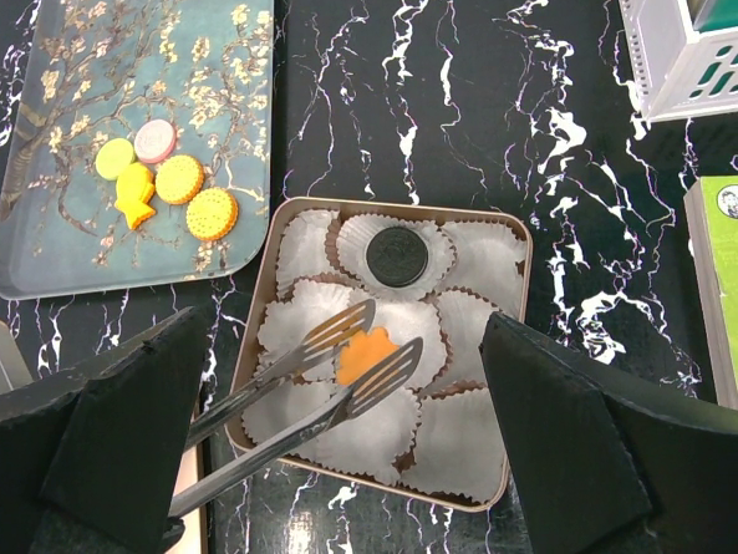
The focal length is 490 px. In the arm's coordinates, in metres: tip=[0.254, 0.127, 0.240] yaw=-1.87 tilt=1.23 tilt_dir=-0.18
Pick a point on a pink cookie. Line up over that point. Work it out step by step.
Pink cookie: at (156, 140)
Where the gripper would land: (432, 383)
Error right in the picture ≈ -0.254 m
Error up in the picture ≈ 0.239 m
Picture right, in the arm's axes = (cos(yaw), sin(yaw)) = (cos(-1.87), sin(-1.87)) = (-0.295, -0.956)
Picture up, in the arm's axes = (-sin(yaw), cos(yaw)) = (0.956, -0.295)
Move = error right × picture right + error up × picture up = -0.254 × (-0.295, -0.956) + 0.239 × (0.956, -0.295) = (0.303, 0.172) m
Target = tip + move = (0.254, 0.127) + (0.303, 0.172) = (0.557, 0.299) m
Distance to move = √(0.303² + 0.172²) = 0.348 m
Already lined up (within 0.02 m)? 0.348 ≥ 0.02, so no
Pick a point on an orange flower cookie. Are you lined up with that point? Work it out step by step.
Orange flower cookie: at (210, 217)
Where the gripper would land: (432, 383)
Error right in the picture ≈ -0.185 m
Error up in the picture ≈ 0.147 m
Picture right, in the arm's axes = (cos(yaw), sin(yaw)) = (cos(-1.87), sin(-1.87)) = (-0.295, -0.956)
Picture up, in the arm's axes = (-sin(yaw), cos(yaw)) = (0.956, -0.295)
Move = error right × picture right + error up × picture up = -0.185 × (-0.295, -0.956) + 0.147 × (0.956, -0.295) = (0.195, 0.133) m
Target = tip + move = (0.254, 0.127) + (0.195, 0.133) = (0.449, 0.260) m
Distance to move = √(0.195² + 0.133²) = 0.236 m
Lined up (within 0.02 m)? 0.236 ≥ 0.02, so no
